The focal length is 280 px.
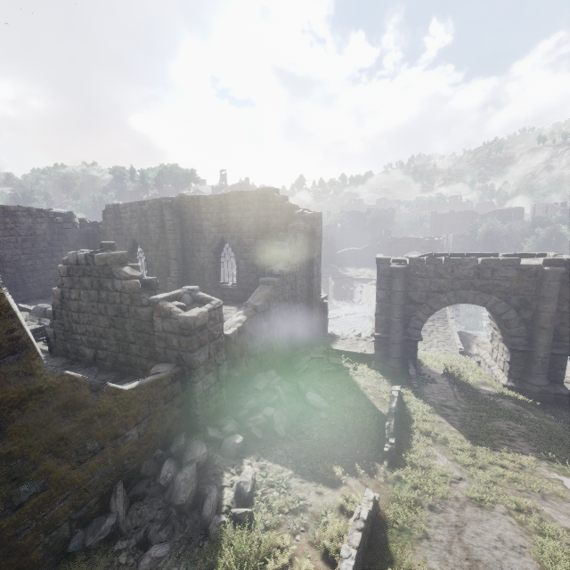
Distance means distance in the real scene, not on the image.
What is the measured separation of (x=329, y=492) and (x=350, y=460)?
124 centimetres

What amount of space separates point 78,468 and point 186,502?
2146 mm

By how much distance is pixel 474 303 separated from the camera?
12.3 meters

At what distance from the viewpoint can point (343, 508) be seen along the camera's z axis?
6164 millimetres

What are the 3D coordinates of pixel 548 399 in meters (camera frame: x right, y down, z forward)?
(10.89, 4.73, 11.79)

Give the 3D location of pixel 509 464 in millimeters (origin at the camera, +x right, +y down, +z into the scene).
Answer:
(5702, 4550, 7227)

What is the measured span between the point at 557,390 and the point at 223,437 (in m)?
13.6

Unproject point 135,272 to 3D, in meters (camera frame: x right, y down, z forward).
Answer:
(-4.56, -0.37, 8.70)

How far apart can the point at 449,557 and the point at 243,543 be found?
3.63 meters

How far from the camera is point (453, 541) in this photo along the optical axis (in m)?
5.28

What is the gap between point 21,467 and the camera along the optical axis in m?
4.52

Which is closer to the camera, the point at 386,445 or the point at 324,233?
the point at 386,445

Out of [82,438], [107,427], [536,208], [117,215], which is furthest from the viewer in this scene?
[536,208]

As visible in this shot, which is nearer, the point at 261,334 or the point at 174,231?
the point at 261,334

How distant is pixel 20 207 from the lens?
65.1 feet

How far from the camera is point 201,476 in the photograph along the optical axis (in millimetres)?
6605

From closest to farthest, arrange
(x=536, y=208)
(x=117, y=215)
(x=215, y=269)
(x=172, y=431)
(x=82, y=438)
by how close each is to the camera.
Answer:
(x=82, y=438)
(x=172, y=431)
(x=215, y=269)
(x=117, y=215)
(x=536, y=208)

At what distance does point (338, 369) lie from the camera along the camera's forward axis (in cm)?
1348

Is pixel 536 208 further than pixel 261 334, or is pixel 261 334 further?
pixel 536 208

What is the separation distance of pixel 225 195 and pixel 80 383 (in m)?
14.4

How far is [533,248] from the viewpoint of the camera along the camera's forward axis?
37750mm

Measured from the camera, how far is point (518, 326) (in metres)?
11.9

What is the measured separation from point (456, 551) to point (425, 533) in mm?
531
